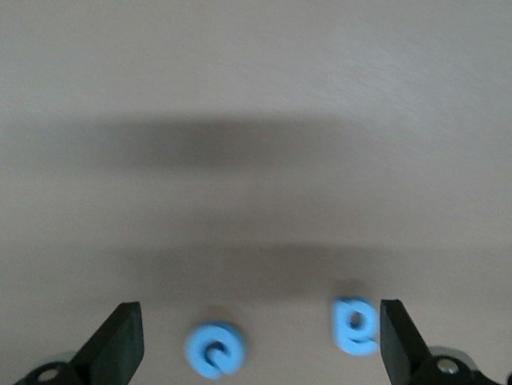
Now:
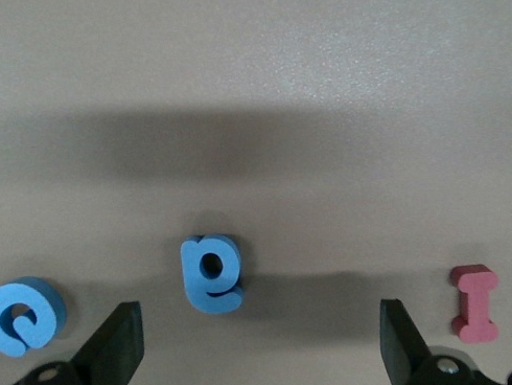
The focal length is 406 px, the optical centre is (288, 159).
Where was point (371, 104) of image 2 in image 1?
[475, 209]
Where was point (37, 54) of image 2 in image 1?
[241, 167]
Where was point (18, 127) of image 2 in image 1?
[224, 216]
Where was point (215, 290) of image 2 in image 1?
[357, 337]
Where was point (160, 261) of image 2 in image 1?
[316, 314]
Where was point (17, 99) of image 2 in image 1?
[225, 197]
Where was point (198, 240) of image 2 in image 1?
[346, 301]
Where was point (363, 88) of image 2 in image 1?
[470, 198]
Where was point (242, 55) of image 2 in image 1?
[386, 173]
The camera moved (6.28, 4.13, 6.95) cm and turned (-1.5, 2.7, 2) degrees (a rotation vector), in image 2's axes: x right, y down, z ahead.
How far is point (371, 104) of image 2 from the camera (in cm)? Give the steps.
Same point in image 1: (475, 209)
Lens distortion: small
With the camera's turn undone = (475, 209) rotated by (1.5, -2.7, -2) degrees = (453, 191)
Disparity in y = 191 - 104 = 87 px
Pixels from centre = 191 - 159 = 32 px
Depth = (focal length · move down - pixels from centre · move ahead) / disparity = (406 · 4.13 - 32 · 6.95) / 87 = (1676.78 - 222.4) / 87 = 1454.38 / 87 = 16.7 cm
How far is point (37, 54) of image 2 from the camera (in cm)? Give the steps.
Same point in image 1: (241, 167)
Lens distortion: small
With the camera's turn undone = (241, 167) rotated by (1.5, -2.7, -2) degrees = (222, 158)
Disparity in x = 222 - 37 = 185 px
Pixels from centre = 222 - 288 = -66 px
Depth = (focal length · move right - pixels from centre · move ahead) / disparity = (406 · 6.28 - (-66) · 6.95) / 185 = (2549.68 - (-458.7)) / 185 = 3008.38 / 185 = 16.3 cm
